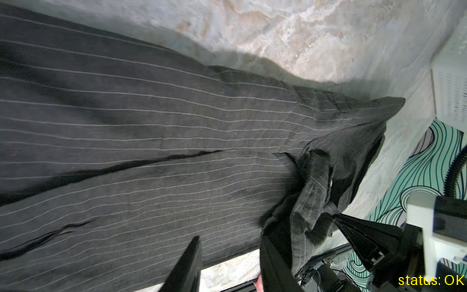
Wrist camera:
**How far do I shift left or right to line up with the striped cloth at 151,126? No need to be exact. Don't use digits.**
Seven centimetres to the left

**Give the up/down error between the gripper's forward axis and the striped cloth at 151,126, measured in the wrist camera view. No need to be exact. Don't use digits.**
Four centimetres up

